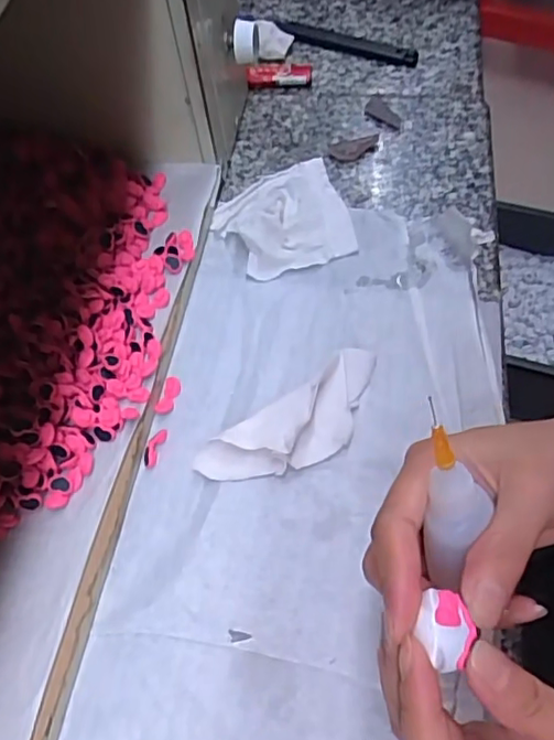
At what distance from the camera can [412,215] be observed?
0.447 metres

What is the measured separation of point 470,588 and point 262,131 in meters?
0.405

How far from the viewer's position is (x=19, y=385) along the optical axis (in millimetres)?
349

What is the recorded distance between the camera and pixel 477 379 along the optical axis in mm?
367

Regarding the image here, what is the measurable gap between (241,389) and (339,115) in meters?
0.260

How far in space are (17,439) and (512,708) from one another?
10.27 inches

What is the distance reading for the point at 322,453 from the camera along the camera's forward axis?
1.131 ft

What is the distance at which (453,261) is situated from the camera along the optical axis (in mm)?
422

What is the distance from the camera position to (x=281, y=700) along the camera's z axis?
10.94 inches

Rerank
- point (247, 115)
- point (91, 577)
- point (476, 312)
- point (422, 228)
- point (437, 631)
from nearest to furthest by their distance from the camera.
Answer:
point (437, 631), point (91, 577), point (476, 312), point (422, 228), point (247, 115)

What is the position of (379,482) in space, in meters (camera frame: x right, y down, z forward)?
(0.055, 0.061, 0.337)

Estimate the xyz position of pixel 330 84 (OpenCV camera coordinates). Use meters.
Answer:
(0.045, -0.234, 0.543)

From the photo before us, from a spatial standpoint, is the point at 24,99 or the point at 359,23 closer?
the point at 24,99

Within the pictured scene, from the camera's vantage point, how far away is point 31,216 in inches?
16.12

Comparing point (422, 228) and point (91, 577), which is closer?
point (91, 577)

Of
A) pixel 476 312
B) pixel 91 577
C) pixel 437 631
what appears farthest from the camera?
pixel 476 312

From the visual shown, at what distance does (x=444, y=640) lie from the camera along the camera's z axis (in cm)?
19.1

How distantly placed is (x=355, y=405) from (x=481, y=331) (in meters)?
0.095

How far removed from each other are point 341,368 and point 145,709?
206 mm

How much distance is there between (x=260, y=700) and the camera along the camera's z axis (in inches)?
10.98

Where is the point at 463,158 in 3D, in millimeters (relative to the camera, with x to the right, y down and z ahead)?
(137, -154, 475)

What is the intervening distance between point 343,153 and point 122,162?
158 millimetres

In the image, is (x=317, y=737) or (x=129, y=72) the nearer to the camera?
(x=317, y=737)
